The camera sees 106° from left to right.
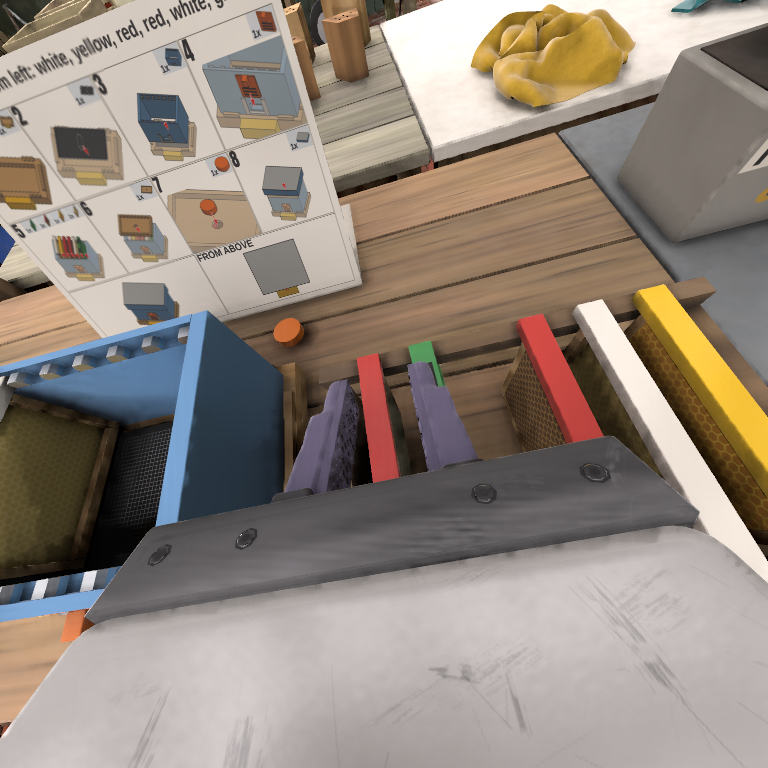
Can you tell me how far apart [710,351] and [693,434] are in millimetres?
54

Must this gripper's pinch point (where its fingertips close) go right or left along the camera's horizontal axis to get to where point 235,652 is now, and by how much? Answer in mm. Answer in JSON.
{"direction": "left", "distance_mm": 21}

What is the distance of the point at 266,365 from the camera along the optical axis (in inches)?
12.33

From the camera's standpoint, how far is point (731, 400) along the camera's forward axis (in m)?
0.167

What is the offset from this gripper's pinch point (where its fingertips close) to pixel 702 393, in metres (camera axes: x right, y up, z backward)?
(0.196, -0.004, -0.023)

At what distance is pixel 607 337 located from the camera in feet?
0.644

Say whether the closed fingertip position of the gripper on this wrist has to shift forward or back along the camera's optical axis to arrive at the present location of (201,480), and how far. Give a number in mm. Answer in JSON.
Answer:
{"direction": "forward", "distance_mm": 40}

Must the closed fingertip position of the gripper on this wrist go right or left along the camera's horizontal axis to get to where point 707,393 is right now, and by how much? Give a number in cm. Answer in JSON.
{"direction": "right", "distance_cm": 19.5}

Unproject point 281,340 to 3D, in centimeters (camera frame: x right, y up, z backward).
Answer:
(-13.9, 5.9, -39.0)

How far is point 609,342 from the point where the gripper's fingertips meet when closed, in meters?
0.162

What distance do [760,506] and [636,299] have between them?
5.52 inches

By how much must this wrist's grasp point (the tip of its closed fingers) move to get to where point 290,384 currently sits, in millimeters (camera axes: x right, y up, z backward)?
(-110, 1, -189)

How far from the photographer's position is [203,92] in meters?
0.303

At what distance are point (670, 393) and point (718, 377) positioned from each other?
0.028 meters

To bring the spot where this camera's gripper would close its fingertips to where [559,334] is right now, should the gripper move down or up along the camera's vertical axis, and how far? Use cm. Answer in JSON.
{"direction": "up", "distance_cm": 4.1}

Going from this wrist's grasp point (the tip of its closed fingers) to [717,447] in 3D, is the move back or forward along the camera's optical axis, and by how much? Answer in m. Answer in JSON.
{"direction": "forward", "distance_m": 0.022}

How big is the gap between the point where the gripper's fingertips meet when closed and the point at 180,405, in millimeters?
152

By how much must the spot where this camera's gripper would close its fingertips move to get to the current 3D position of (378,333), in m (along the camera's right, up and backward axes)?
(-0.006, 0.070, -0.234)

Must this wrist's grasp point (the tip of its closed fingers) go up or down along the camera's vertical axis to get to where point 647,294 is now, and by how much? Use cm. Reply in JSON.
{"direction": "up", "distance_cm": 6.5}

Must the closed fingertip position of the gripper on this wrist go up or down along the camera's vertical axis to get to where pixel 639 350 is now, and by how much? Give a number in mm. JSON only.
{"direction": "up", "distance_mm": 27}
